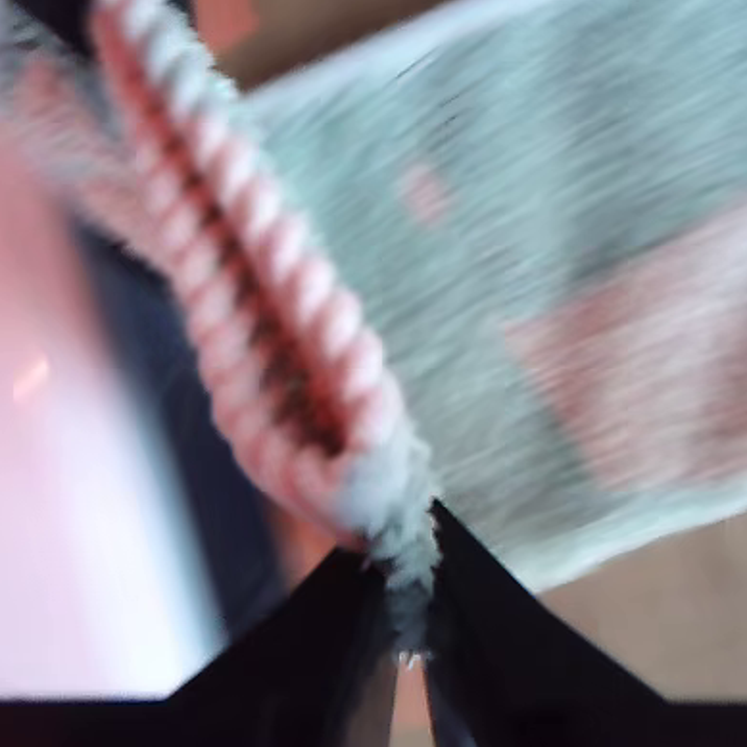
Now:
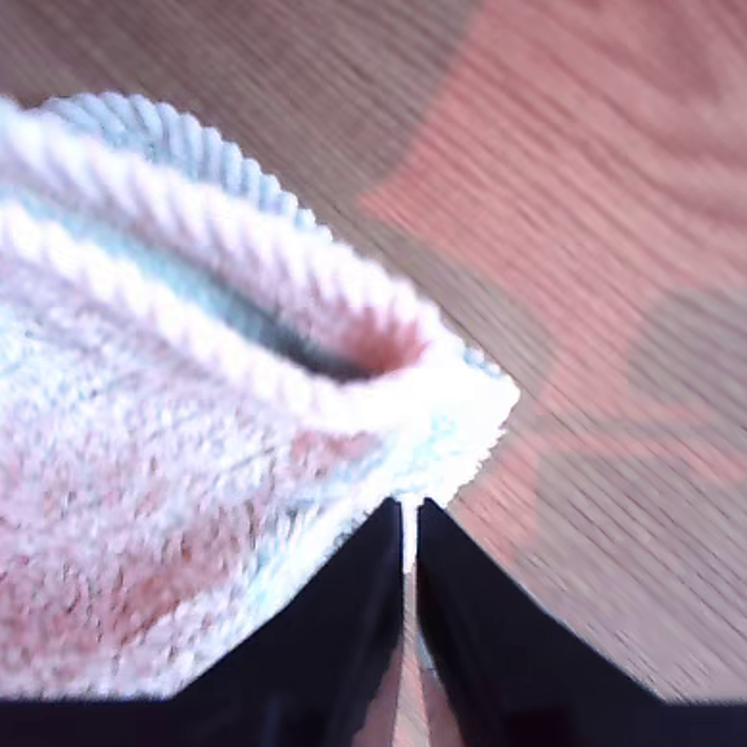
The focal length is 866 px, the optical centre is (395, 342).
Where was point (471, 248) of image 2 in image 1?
out of view
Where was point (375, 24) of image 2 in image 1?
out of view
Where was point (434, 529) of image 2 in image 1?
on the gripper
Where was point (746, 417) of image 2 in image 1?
out of view
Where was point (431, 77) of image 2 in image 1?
out of view
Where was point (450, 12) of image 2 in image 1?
out of view
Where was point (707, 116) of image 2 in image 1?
out of view
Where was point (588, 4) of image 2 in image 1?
out of view
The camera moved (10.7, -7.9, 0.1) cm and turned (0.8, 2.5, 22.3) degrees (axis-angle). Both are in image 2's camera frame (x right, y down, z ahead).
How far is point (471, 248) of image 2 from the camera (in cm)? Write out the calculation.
Same point in image 1: out of view, so can't triangulate
Depth ≈ 20.5 cm
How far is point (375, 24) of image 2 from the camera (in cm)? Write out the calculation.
Same point in image 1: out of view, so can't triangulate
Depth ≈ 20.9 cm
